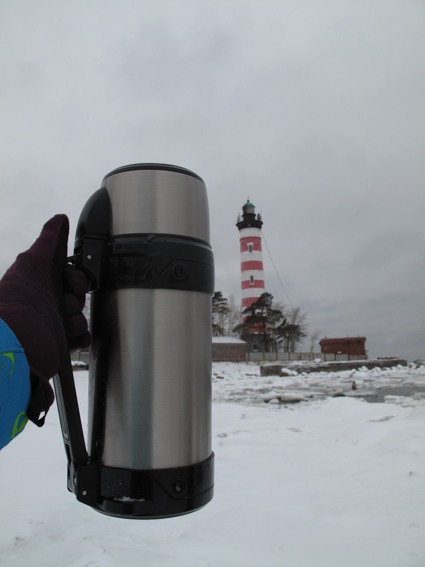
I want to know how far the black thermos base @ (146, 489) is from the thermos cap rim @ (154, 166). Report lengths in centimeters.
=> ~28.9 cm
Compared to 5 cm, is the thermos flask @ (145, 347) wider? True or false?
=> true
What does the thermos flask @ (145, 347) measure lengthwise in centimeters?
=> ~31.6 cm
Check which is bigger: the black thermos base @ (146, 489) or the thermos cap rim @ (154, 166).
=> the black thermos base
